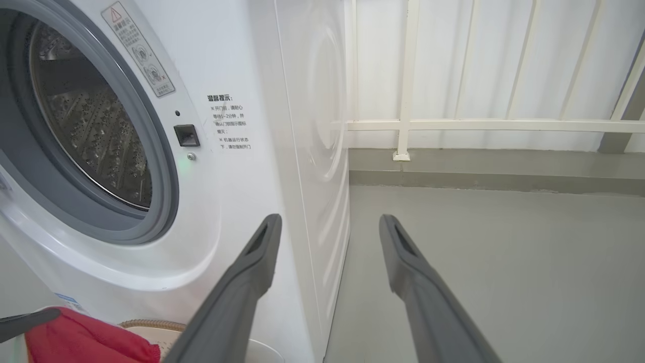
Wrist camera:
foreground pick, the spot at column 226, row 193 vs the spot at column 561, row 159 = spot at column 226, row 193
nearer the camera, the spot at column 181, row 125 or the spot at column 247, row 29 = spot at column 247, row 29
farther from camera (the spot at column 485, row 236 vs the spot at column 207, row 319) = spot at column 485, row 236
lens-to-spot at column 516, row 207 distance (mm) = 909
